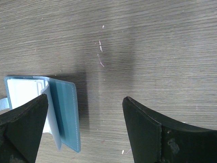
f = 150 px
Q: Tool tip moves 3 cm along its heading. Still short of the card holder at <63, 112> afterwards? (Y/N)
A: N
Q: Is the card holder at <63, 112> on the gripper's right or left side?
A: left
